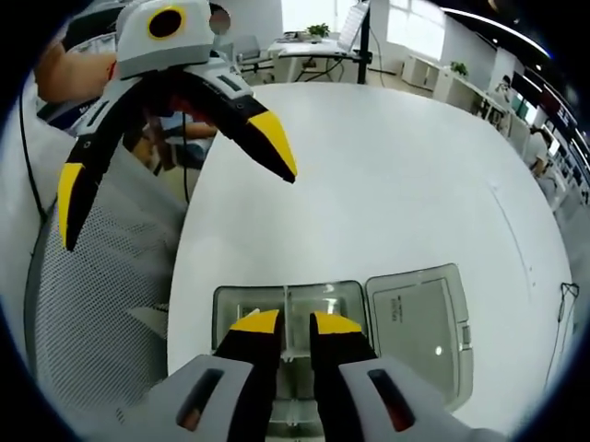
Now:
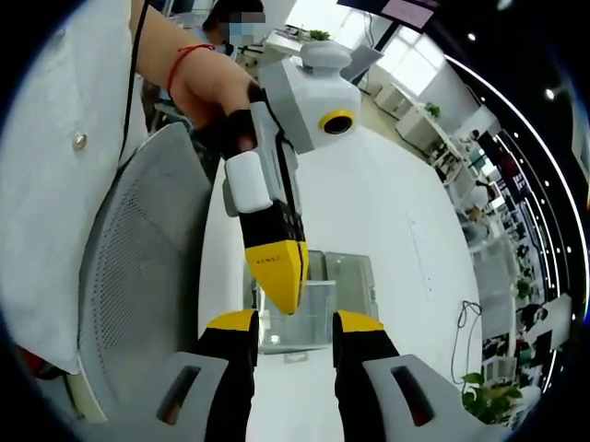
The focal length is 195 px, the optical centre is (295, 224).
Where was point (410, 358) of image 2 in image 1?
on the gripper
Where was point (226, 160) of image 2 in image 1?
moved
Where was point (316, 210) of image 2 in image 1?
[350, 200]
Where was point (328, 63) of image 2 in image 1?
moved
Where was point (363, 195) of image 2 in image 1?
[422, 163]
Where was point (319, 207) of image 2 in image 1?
[354, 195]
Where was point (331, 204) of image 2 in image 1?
[374, 186]
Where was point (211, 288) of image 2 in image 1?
[181, 349]
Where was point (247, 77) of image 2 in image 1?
moved
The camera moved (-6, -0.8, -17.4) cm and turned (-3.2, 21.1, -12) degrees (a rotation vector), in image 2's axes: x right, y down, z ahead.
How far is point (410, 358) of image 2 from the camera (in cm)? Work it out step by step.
Same point in image 1: it moves with the camera, so can't triangulate
Estimated depth ≈ 5.0 cm
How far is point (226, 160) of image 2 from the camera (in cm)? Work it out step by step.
Same point in image 1: it moved, so can't triangulate
Estimated depth ≈ 10.2 cm
